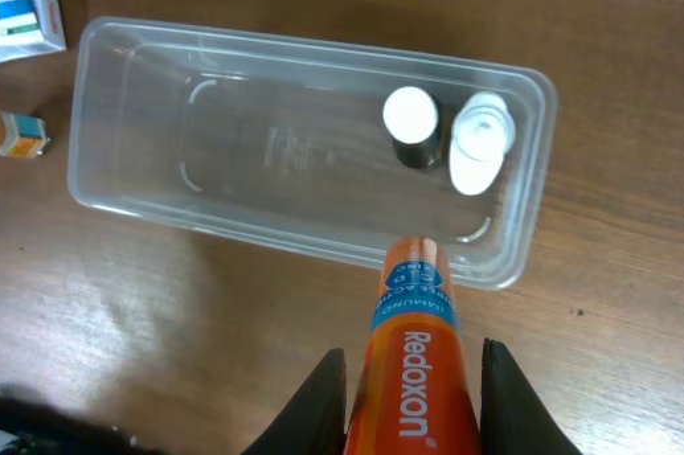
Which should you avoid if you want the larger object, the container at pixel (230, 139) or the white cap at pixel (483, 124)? The white cap.
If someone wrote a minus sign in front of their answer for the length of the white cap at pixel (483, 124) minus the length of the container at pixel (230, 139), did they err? No.
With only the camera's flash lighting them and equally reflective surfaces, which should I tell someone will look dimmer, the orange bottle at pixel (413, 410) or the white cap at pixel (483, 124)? The white cap.
